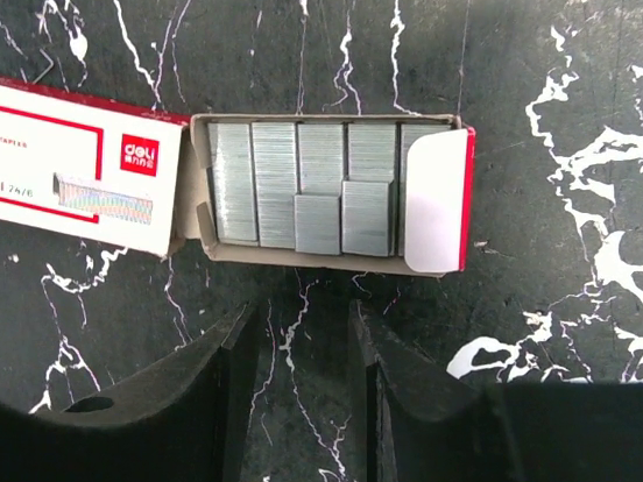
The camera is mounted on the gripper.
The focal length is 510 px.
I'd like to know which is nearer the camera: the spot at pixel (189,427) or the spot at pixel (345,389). the spot at pixel (189,427)
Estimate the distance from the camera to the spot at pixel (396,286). around 0.146 metres
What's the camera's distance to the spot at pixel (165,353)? around 0.177 metres
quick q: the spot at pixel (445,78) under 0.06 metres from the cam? no
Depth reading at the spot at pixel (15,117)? around 0.142 metres
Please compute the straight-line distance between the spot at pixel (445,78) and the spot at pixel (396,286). around 0.058 metres
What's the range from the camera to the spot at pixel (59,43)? around 0.149 metres
